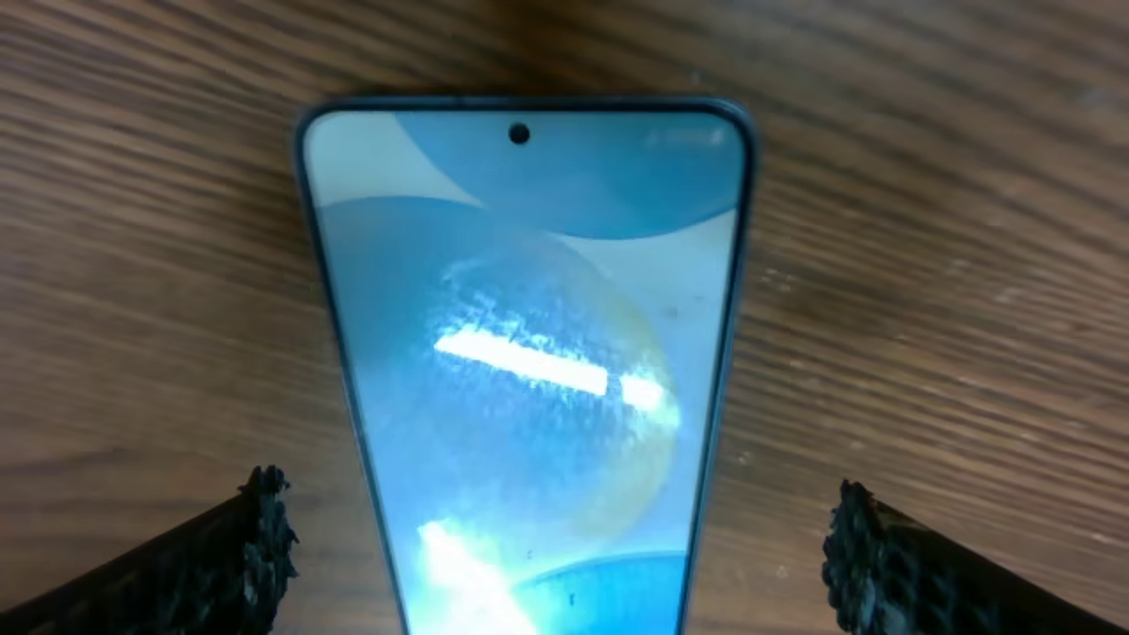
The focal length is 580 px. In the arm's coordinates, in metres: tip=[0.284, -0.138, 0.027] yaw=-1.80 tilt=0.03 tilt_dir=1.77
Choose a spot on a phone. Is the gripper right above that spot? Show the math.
Phone: at (526, 221)
Going straight down, the gripper lands at: (564, 426)
Gap right in the image ≈ -0.007 m
Gap up in the image ≈ 0.044 m
Image right, in the arm's axes = (cos(yaw), sin(yaw)) = (cos(-1.80), sin(-1.80)) = (-0.227, -0.974)
Image up, in the arm's axes = (-sin(yaw), cos(yaw)) = (0.974, -0.227)
Move = gap right * image right + gap up * image up = -0.007 * (-0.227, -0.974) + 0.044 * (0.974, -0.227) = (0.044, -0.003) m
Goal = tip + move = (0.284, -0.138) + (0.044, -0.003) = (0.328, -0.141) m
Length of the move = sqrt(0.044^2 + (-0.003)^2) = 0.044 m
Lined up (within 0.02 m)? 0.044 >= 0.02, so no
